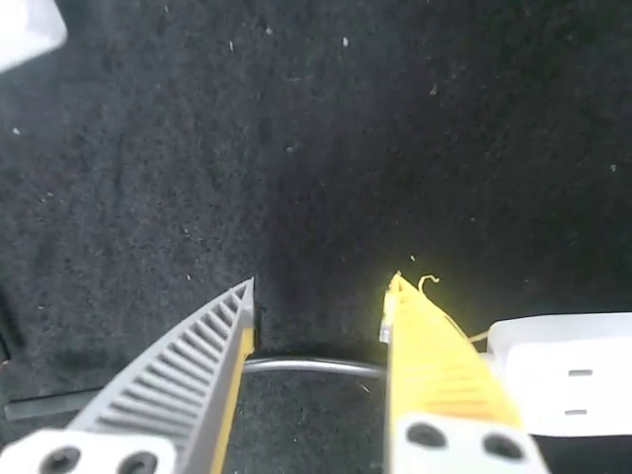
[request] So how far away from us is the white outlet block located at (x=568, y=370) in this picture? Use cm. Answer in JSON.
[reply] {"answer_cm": 11.6}
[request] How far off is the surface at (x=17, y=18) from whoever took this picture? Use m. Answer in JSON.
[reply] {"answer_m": 0.109}
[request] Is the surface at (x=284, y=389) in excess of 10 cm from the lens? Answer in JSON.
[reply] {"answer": true}
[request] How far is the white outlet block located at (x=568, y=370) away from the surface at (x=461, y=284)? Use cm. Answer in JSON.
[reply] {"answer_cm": 3.4}
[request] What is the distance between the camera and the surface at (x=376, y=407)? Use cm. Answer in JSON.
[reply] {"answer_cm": 14.3}
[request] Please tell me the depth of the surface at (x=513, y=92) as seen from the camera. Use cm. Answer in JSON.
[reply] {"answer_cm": 12.4}
